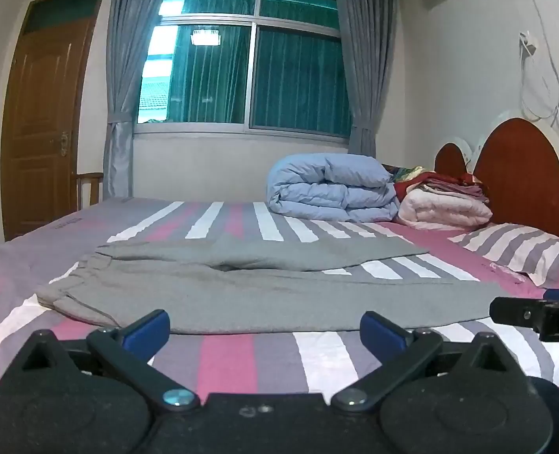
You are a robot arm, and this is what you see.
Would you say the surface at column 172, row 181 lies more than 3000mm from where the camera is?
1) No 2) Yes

1

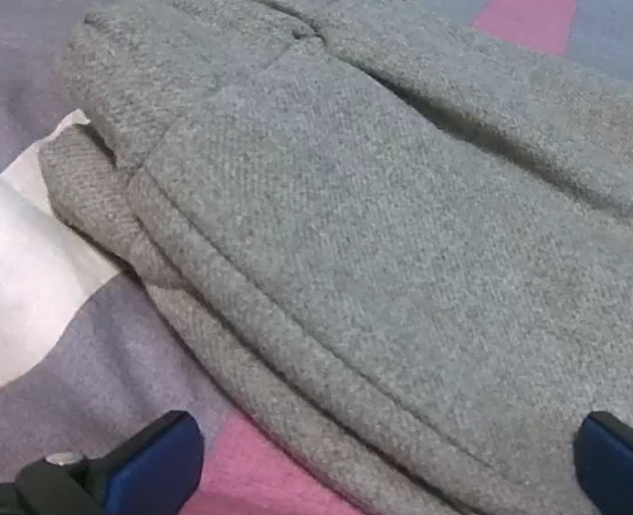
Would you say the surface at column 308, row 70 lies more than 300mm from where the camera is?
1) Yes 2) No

2

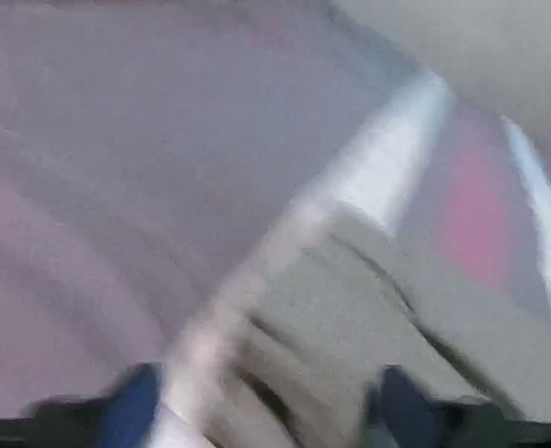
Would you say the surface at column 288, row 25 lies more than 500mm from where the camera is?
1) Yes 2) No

1

